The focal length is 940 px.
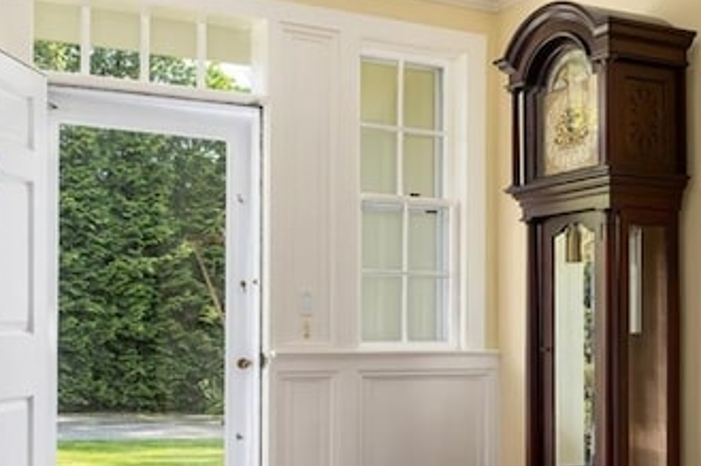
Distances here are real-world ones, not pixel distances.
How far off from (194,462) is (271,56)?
192 centimetres

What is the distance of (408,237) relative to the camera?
481 centimetres

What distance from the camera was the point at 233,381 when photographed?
4324 millimetres

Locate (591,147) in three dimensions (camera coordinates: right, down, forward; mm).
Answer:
(945, -332, 3854)

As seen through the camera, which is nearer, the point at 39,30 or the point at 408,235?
the point at 39,30

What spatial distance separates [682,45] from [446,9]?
1345 mm

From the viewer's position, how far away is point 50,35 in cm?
399

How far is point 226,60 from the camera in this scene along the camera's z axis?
4.40 metres

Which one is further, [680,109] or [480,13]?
[480,13]

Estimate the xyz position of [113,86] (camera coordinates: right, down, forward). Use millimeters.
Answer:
(-1028, -638, 4035)

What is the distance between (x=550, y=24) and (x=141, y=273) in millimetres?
2052

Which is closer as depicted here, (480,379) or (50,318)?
(50,318)

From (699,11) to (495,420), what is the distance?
2157mm

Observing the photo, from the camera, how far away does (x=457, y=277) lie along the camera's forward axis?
4899mm

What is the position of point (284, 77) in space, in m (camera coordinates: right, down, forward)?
(-0.31, -0.72, 4.41)

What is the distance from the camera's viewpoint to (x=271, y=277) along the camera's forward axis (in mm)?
4316

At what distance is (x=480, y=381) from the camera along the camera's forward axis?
4.85 m

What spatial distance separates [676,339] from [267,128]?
1980mm

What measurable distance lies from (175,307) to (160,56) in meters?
1.14

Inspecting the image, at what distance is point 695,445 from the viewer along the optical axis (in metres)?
3.84

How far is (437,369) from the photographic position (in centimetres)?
472
